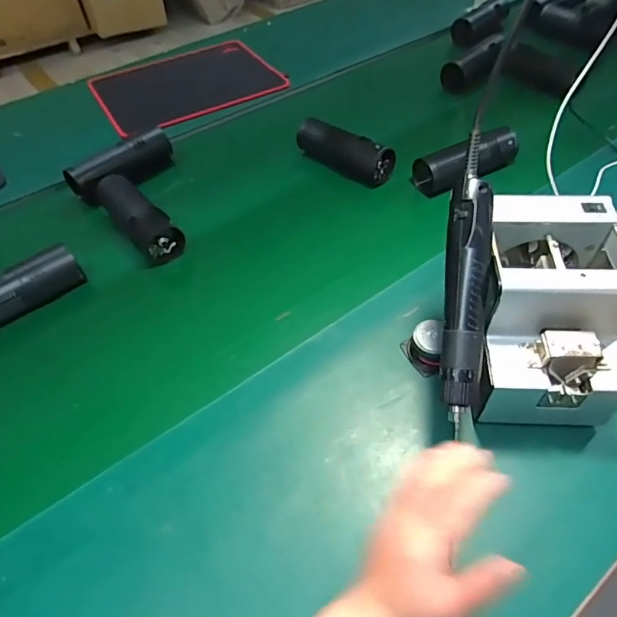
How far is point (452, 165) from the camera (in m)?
0.668
